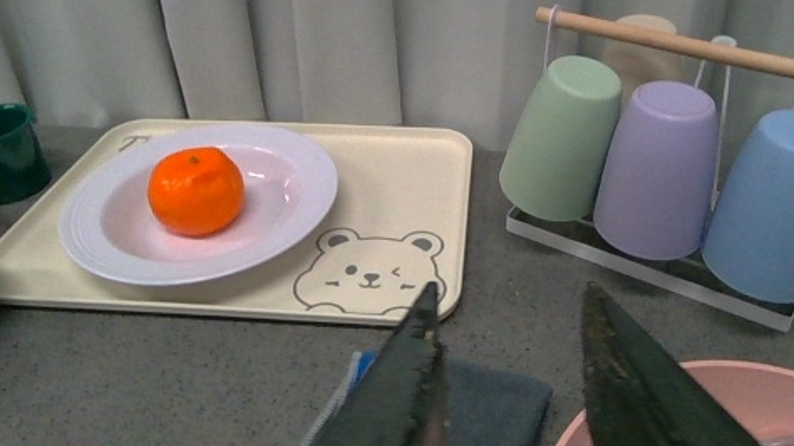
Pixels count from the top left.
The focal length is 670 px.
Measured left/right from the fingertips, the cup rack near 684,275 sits 17.5 cm right.
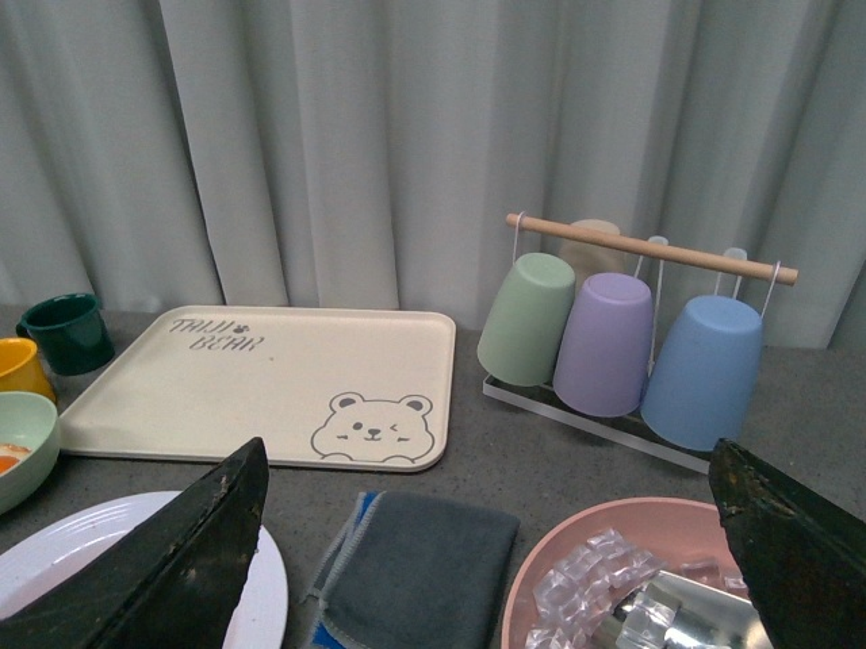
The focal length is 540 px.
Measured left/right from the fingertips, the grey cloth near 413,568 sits 2.2 cm left.
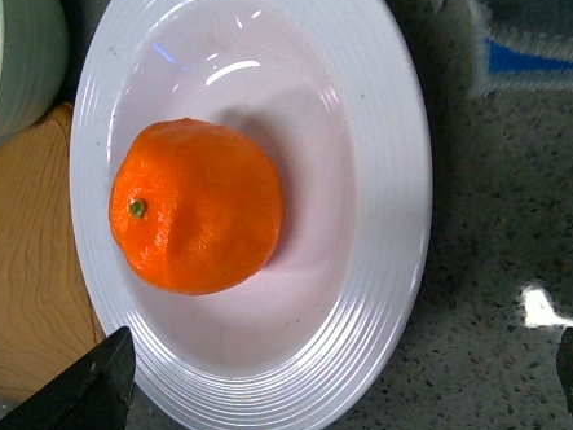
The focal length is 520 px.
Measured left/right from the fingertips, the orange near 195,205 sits 4.3 cm left.
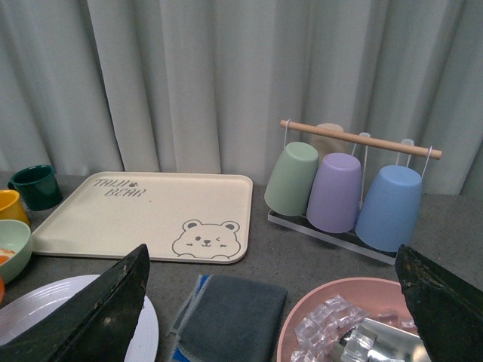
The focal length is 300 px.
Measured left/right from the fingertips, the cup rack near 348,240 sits 16.8 cm right.
